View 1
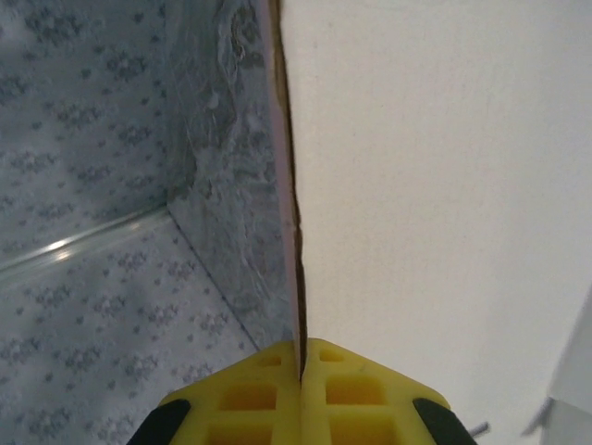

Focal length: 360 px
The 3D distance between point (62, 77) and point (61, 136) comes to 8.6 centimeters.
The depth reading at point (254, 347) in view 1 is 62.7 centimeters.
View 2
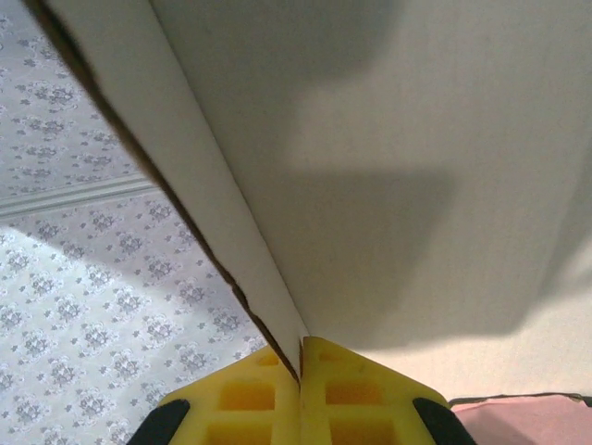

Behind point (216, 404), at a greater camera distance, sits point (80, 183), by 68.5 centimeters.
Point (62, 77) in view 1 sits 39.2 centimeters from the camera.
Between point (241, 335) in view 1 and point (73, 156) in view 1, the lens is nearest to point (73, 156) in view 1.
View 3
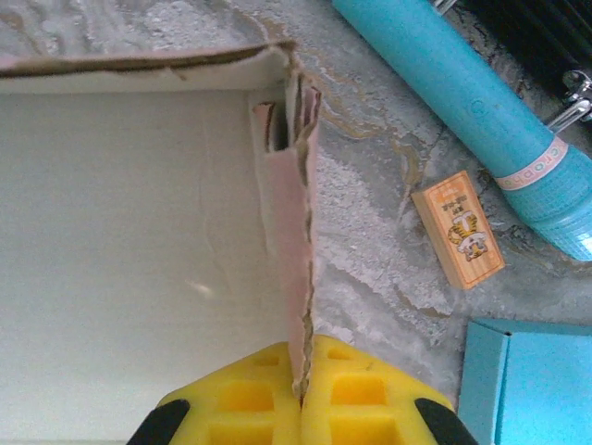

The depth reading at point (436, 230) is 19.6 centimeters.
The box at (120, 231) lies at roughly 13.5 centimeters from the camera.
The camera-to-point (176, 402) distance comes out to 6.4 centimeters.
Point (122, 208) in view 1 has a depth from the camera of 64.4 centimeters.
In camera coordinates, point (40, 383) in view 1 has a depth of 51.6 centimeters.
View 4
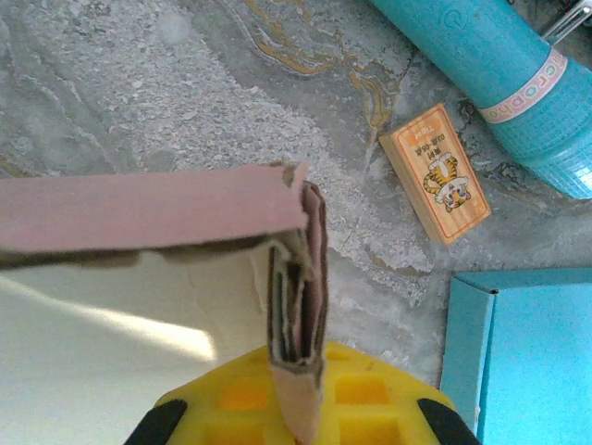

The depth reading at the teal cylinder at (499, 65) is 14.6 centimeters.
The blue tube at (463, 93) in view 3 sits 18.1 centimeters from the camera.
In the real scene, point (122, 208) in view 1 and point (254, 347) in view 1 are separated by 34.1 centimeters, point to point.
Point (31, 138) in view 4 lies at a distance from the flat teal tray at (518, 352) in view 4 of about 22.8 centimeters.
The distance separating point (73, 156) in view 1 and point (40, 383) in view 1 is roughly 33.0 centimeters.
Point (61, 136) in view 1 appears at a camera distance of 45.1 centimeters.
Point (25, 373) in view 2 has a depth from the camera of 68.0 centimeters.
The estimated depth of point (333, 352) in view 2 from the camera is 8.3 centimeters.
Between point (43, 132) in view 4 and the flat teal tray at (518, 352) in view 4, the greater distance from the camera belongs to the flat teal tray at (518, 352) in view 4.
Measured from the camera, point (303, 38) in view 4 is 15.8 centimeters away.
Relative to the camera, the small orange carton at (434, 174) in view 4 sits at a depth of 16.5 centimeters.
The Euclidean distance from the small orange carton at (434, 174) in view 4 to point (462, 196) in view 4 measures 1.8 centimeters.
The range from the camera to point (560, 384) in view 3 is 18.8 centimeters.
